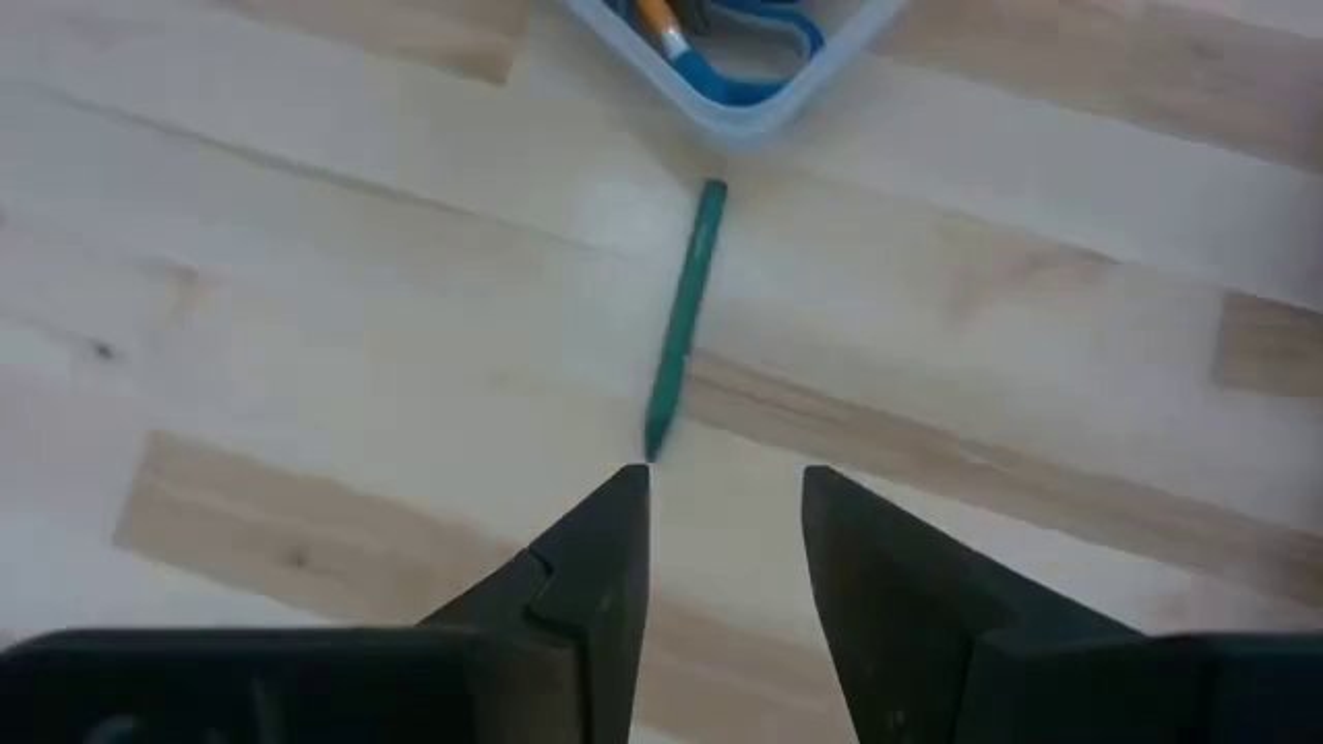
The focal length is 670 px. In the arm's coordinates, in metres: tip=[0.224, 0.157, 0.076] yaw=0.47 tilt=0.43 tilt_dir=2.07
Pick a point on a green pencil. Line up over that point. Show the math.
Green pencil: pixel (668, 383)
Spot straight below the gripper: (702, 459)
Gap right in the picture ≈ -0.010 m
Gap up in the picture ≈ 0.023 m
Picture right, in the arm's axes = (cos(yaw), sin(yaw)) = (cos(0.47), sin(0.47)) = (0.892, 0.453)
Picture up, in the arm's axes = (-sin(yaw), cos(yaw)) = (-0.453, 0.892)
Move = gap right · picture right + gap up · picture up = -0.010 · (0.892, 0.453) + 0.023 · (-0.453, 0.892) = (-0.019, 0.016) m
New position = tip + move = (0.224, 0.157) + (-0.019, 0.016) = (0.205, 0.173) m
Length of the move = √((-0.019)² + 0.016²) = 0.025 m
Lined up to begin with (within 0.02 m)? 0.025 ≥ 0.02, so no
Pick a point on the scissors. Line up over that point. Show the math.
Scissors: pixel (699, 71)
Spot straight below the gripper: (702, 459)
Gap right in the picture ≈ -0.002 m
Gap up in the picture ≈ 0.114 m
Picture right, in the arm's axes = (cos(yaw), sin(yaw)) = (cos(0.47), sin(0.47)) = (0.892, 0.453)
Picture up, in the arm's axes = (-sin(yaw), cos(yaw)) = (-0.453, 0.892)
Move = gap right · picture right + gap up · picture up = -0.002 · (0.892, 0.453) + 0.114 · (-0.453, 0.892) = (-0.053, 0.101) m
New position = tip + move = (0.224, 0.157) + (-0.053, 0.101) = (0.171, 0.258) m
Length of the move = √((-0.053)² + 0.101²) = 0.114 m
Lined up to begin with (within 0.02 m)? 0.114 ≥ 0.02, so no
